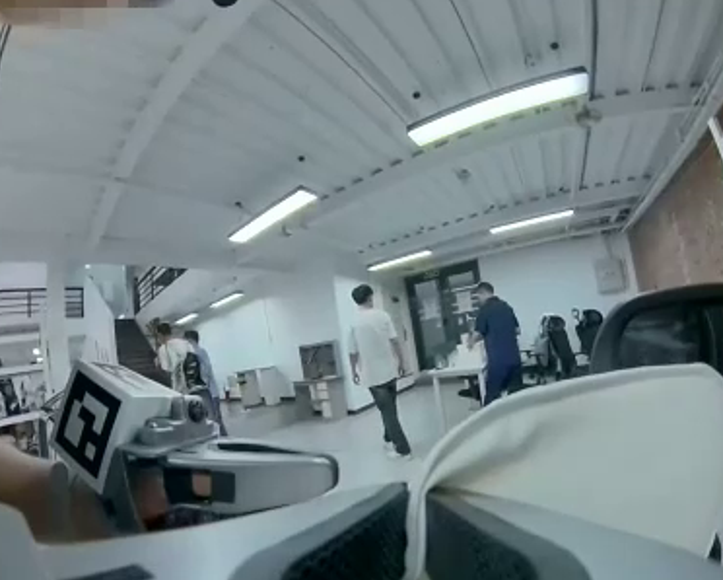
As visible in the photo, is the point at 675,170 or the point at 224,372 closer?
the point at 675,170

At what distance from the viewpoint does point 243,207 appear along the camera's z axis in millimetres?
3413

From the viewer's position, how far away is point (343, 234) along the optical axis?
4.524 m

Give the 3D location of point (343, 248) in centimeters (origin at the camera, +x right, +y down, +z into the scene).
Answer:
(-30.7, -68.4, 494.6)

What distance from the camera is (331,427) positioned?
4155mm

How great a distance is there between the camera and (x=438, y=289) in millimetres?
4816

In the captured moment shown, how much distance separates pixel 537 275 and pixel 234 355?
548.9 cm

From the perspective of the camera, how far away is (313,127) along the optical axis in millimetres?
2374

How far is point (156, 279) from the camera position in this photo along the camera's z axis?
18.358ft

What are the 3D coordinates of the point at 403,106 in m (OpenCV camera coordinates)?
(0.275, -1.453, 2.198)

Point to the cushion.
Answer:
(593, 444)

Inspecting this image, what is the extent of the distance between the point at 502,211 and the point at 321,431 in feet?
13.860

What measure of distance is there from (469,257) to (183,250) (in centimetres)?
426.0

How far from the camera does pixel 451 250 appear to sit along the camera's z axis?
15.306ft

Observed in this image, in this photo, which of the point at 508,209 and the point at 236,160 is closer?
the point at 236,160

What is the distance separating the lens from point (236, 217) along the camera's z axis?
11.597ft

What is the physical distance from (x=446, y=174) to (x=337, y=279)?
2.400m

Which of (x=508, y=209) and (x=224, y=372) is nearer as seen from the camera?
(x=508, y=209)
